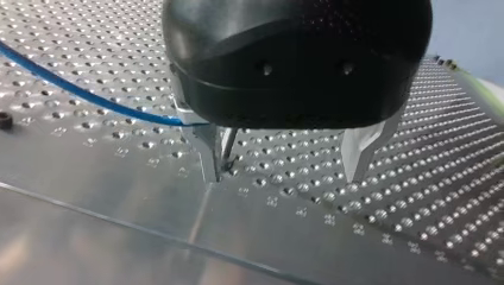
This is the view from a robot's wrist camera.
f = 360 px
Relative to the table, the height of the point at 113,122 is 0.0 inches.
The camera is 5.9 inches above the table.
